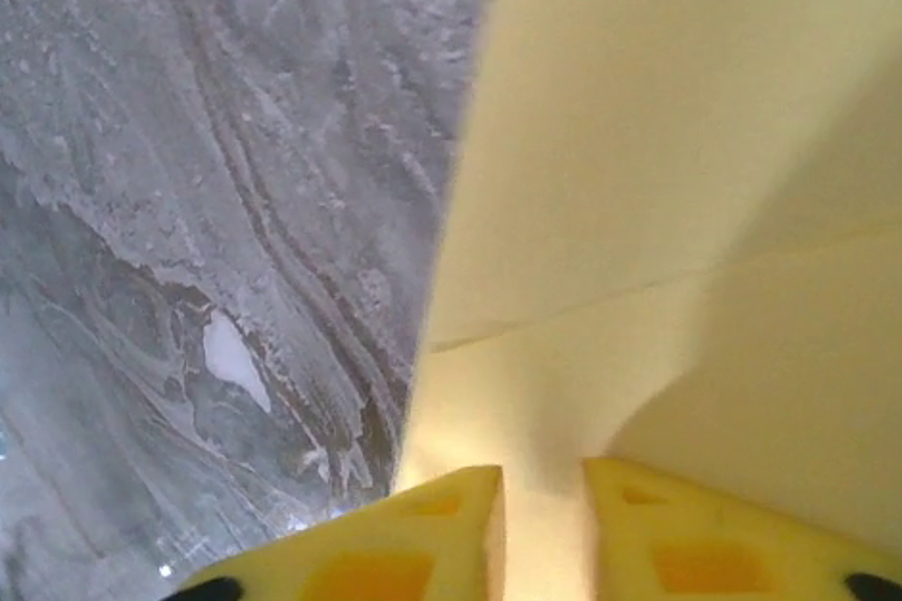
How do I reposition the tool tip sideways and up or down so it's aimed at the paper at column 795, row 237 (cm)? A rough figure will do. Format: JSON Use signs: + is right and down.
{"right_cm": 2, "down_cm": -4}
